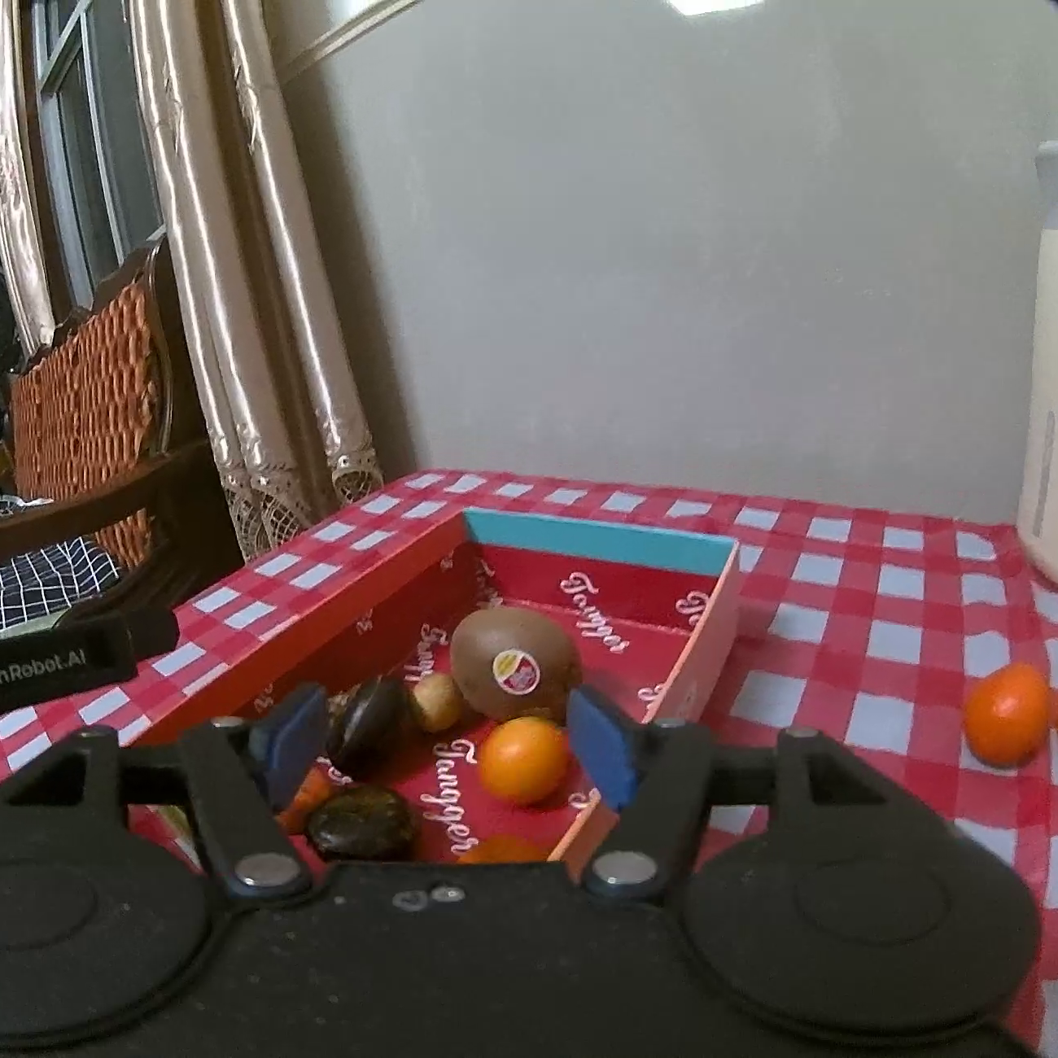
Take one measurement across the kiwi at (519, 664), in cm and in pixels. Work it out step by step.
Real span ≈ 5.5 cm
Edges: (451, 662), (581, 666)
Span in pixels = √((581 − 451)² + (666 − 662)²) = 130 px
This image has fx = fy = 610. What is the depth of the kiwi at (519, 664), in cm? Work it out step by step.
Distance from the camera = focal length × real span / span in pixels = 610 × 5.5 / 130 = 25.8 cm
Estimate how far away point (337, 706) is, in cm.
26.0
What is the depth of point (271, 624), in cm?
40.1
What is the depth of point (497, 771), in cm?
21.5
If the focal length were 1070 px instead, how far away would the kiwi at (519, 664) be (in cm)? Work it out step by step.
Distance from the camera = focal length × real span / span in pixels = 1070 × 5.5 / 130 = 45.3 cm
